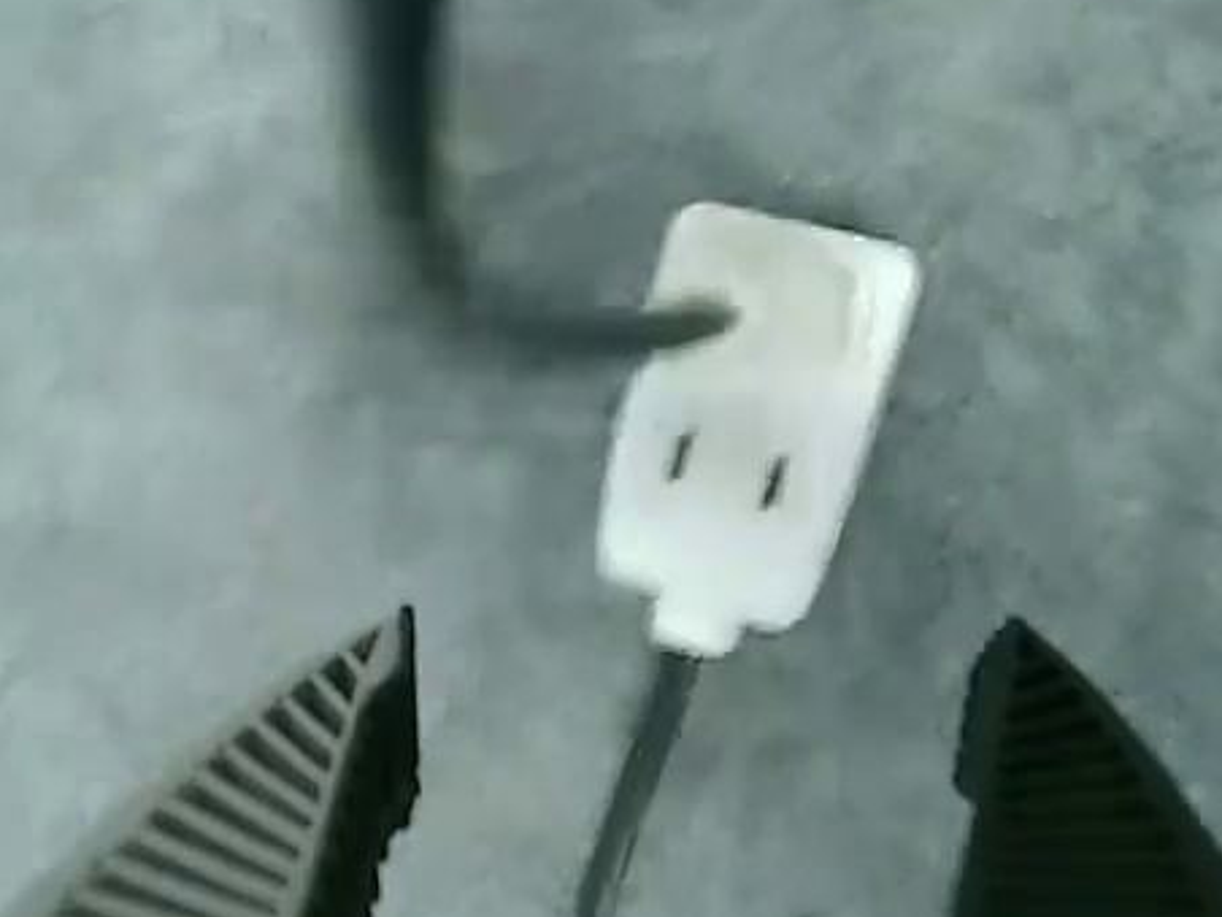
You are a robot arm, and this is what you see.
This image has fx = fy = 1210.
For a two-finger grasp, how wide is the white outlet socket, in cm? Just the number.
3.1
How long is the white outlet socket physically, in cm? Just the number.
5.7
